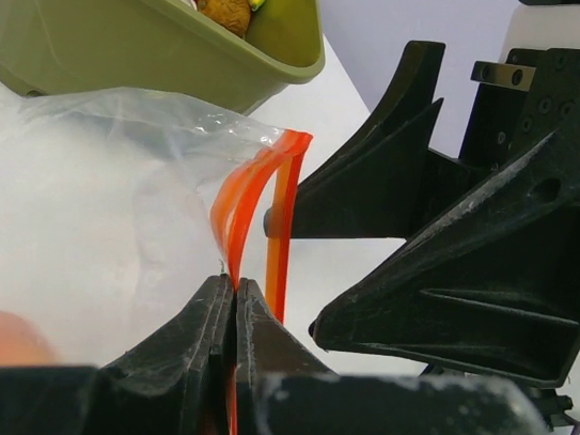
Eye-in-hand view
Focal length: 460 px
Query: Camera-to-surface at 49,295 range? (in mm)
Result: About 330 millimeters
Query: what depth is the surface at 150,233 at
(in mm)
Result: About 387 millimeters
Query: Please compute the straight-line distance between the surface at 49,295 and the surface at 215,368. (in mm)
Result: About 293 millimeters
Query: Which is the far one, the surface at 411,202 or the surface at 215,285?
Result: The surface at 411,202
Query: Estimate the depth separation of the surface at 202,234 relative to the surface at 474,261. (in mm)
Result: About 237 millimeters
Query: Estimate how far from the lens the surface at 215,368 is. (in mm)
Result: About 90 millimeters
